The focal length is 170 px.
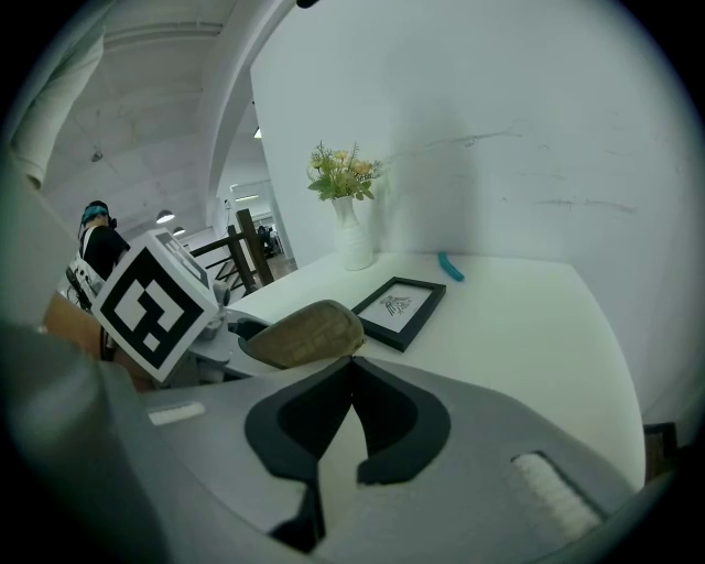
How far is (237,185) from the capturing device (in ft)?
10.68

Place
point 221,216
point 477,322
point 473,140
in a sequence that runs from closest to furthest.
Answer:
point 477,322
point 473,140
point 221,216

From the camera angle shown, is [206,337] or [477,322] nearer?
[206,337]

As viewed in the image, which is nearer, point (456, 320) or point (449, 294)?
point (456, 320)

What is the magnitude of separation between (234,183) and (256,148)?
98.3 centimetres

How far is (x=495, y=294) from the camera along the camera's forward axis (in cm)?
22.5

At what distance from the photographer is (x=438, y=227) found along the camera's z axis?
403mm

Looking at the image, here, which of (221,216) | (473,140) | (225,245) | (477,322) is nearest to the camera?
(477,322)

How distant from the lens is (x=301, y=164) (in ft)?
2.10

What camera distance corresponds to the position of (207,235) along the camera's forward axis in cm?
372.4

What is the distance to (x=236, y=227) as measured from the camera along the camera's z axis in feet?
9.49

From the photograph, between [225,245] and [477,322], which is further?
[225,245]

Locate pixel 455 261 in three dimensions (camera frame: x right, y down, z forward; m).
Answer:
(0.247, -0.041, 0.366)

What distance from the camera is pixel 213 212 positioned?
3.29m

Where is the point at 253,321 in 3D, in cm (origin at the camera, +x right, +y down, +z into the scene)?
(-11.4, 4.9, 17.3)

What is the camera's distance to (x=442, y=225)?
1.296 feet

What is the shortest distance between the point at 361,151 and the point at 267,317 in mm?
539

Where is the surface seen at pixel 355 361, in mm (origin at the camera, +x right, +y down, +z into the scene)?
(1, 51, 96)

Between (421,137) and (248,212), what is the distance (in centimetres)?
206.8

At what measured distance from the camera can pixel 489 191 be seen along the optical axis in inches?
11.26

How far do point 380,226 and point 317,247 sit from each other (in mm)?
384

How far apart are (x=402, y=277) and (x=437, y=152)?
12.51 inches

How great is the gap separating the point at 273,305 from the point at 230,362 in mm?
312
